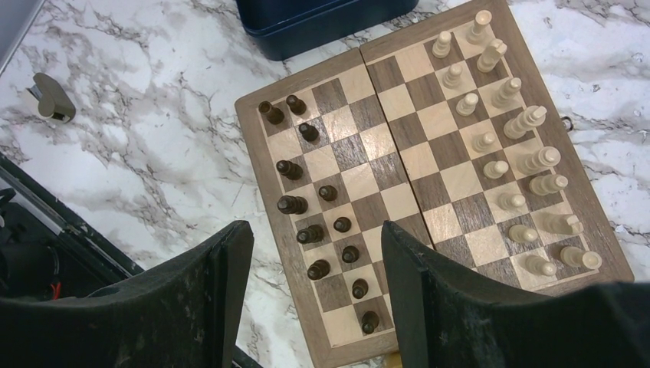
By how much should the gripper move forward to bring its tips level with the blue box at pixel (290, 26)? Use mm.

241 mm

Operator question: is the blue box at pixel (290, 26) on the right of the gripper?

no

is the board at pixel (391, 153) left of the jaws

no

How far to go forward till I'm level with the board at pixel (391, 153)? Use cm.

14.7 cm

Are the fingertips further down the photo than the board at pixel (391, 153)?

yes

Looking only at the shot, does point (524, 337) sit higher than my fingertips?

no

